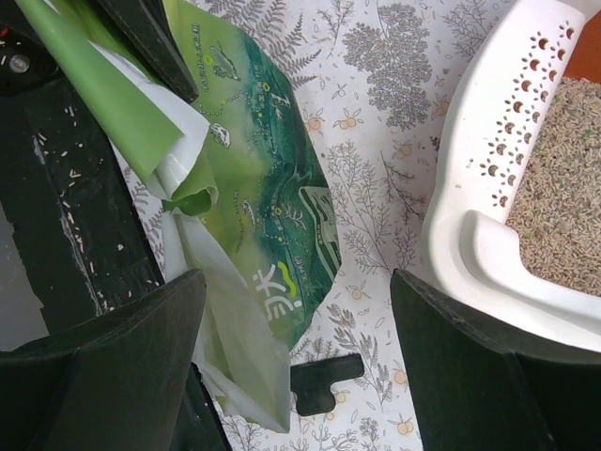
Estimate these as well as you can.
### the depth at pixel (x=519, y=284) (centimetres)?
23.0 cm.

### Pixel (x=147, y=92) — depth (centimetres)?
10.2 cm.

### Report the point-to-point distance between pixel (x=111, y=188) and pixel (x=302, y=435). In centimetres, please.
30.7 cm.

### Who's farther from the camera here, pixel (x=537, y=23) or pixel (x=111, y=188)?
Pixel (x=111, y=188).

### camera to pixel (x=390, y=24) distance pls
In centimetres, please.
37.4 cm.

